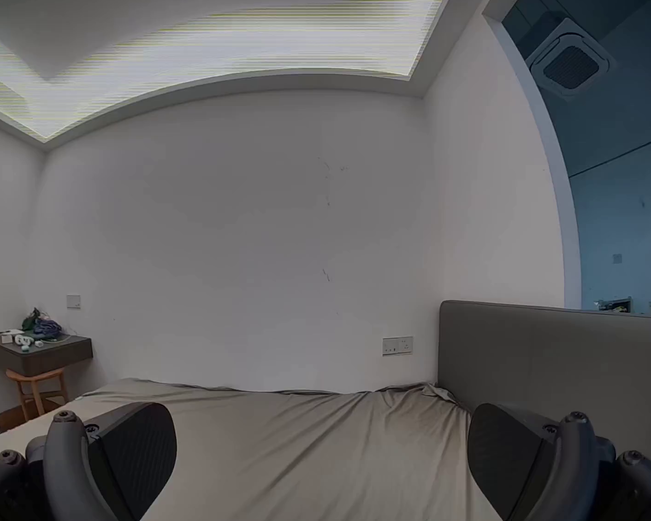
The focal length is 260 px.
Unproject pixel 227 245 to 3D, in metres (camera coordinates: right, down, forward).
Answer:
(-0.533, -0.091, 1.375)

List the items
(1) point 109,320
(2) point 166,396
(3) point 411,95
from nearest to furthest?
(2) point 166,396 < (1) point 109,320 < (3) point 411,95

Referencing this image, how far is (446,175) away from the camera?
135.3 cm

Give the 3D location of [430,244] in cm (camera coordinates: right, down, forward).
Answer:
(60.5, -10.1, 143.4)

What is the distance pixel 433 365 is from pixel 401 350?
9.34 inches

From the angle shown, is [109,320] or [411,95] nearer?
[109,320]

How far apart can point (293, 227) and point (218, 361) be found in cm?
85.0

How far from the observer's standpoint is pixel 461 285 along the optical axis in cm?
122.5

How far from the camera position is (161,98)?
1.34 meters

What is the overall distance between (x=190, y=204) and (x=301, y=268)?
76.2 cm

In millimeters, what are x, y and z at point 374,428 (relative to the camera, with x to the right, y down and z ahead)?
(205, 675, 908)

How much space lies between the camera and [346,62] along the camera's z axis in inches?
53.82

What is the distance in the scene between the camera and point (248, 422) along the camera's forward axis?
37.01 inches

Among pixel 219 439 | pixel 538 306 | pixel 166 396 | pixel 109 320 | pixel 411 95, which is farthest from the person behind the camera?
pixel 411 95

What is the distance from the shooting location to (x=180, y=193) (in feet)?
4.56

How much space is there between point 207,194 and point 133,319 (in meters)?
0.89

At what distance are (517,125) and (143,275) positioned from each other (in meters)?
2.00

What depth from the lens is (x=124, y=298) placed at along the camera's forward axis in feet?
4.29

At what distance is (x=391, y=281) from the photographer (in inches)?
55.14

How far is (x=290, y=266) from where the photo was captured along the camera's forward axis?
138.0cm

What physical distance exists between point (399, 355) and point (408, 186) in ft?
3.18

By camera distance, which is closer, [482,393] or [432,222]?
[482,393]

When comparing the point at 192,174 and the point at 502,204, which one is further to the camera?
the point at 192,174
